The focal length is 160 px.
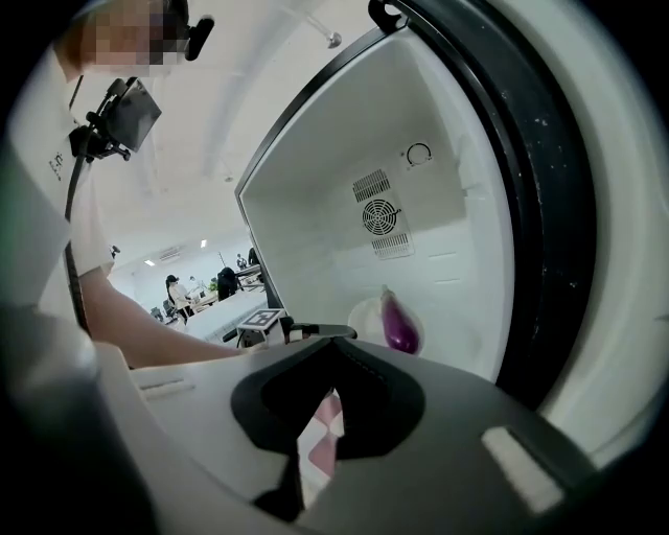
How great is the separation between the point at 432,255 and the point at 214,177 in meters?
4.99

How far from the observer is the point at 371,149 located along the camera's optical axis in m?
0.28

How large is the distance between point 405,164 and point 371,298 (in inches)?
14.30

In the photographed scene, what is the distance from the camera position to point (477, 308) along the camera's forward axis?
0.28m

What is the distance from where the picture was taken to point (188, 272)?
3.46 meters

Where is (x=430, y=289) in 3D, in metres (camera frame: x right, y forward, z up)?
(0.227, 0.346, -0.062)

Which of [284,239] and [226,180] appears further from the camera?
[226,180]

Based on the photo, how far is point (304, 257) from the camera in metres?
0.42

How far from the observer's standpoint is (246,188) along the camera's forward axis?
28.3cm

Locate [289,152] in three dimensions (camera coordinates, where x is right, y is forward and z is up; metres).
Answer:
(-0.075, 0.217, 0.180)

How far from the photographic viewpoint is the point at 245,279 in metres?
2.63

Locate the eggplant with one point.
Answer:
[398, 323]

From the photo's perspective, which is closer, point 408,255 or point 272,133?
point 272,133

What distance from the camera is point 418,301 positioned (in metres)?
0.38

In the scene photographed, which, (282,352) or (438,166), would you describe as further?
(438,166)

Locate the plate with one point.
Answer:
(366,313)

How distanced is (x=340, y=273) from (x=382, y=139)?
378 millimetres

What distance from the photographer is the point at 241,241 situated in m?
4.34

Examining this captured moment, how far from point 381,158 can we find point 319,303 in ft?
1.30
